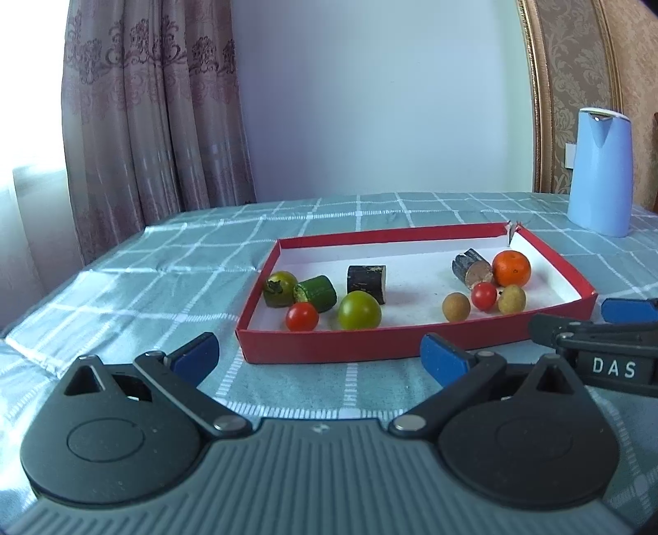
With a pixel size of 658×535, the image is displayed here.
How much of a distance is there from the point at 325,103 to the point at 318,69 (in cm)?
15.8

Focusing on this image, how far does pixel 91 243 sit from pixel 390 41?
4.130ft

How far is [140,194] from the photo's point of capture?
0.861m

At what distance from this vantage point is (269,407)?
18.7 cm

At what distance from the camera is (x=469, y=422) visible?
0.056 meters

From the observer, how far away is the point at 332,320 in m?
0.271

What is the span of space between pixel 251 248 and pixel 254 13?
1280mm

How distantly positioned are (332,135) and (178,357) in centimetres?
123.5

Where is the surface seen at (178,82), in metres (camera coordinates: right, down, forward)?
(-0.517, -0.646, 0.882)

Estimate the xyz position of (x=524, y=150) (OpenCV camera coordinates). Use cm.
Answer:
(76.5, -41.8, 91.9)

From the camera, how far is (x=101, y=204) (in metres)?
0.777

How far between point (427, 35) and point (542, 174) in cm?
67.2

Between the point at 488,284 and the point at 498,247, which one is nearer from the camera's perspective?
the point at 488,284

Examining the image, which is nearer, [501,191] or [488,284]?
[488,284]

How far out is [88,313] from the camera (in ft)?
1.025

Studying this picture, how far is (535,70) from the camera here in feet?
2.289

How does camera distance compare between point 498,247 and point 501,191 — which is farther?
point 501,191

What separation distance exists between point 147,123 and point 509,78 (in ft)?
4.188

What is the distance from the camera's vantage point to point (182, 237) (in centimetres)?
54.9

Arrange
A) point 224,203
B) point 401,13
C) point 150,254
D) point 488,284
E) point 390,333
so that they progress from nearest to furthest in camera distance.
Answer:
point 390,333 → point 488,284 → point 150,254 → point 401,13 → point 224,203

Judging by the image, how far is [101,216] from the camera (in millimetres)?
780

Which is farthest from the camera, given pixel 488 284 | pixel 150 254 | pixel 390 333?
pixel 150 254

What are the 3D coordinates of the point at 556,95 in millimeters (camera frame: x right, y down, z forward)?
(812, -572, 707)
